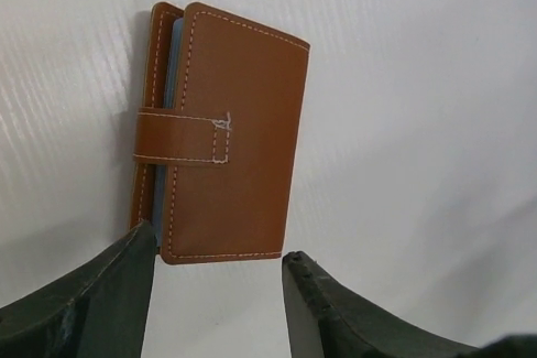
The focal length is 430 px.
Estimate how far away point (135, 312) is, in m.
0.126
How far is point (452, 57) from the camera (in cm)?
27.1
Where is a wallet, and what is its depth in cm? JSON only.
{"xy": [219, 112], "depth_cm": 17.6}
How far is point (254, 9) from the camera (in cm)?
20.0
